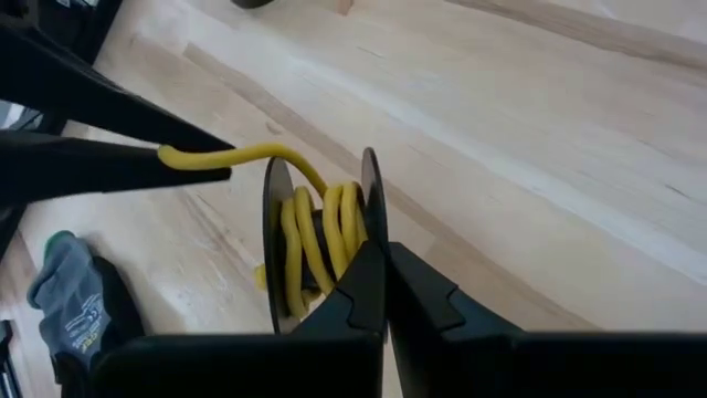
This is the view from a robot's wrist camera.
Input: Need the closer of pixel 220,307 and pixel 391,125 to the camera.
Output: Pixel 391,125 is nearer the lens.
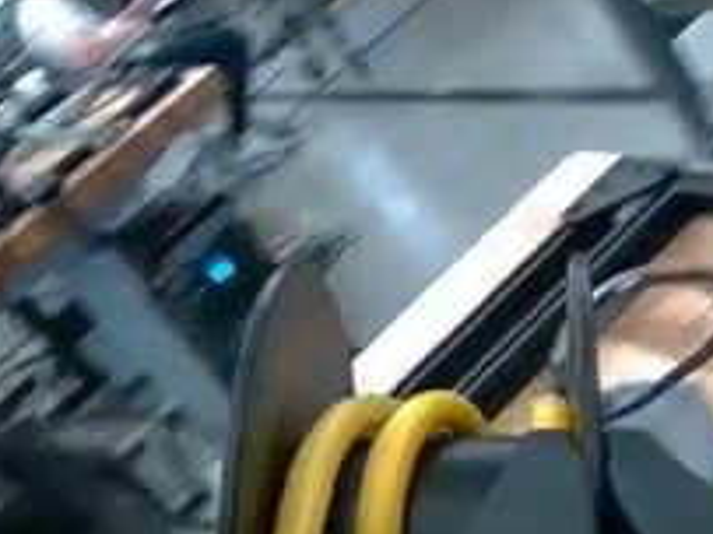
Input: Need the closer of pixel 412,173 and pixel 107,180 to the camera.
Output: Pixel 107,180 is nearer the lens.
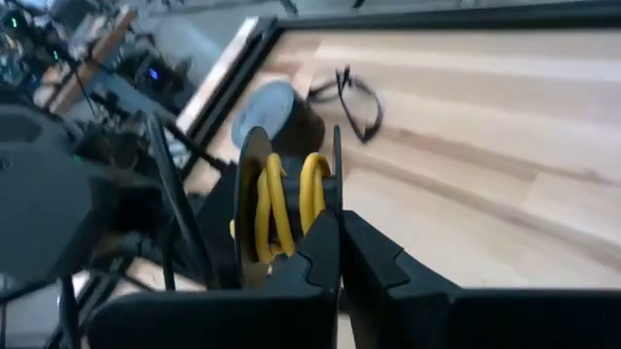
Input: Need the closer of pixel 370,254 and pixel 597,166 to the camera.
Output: Pixel 370,254 is nearer the lens.
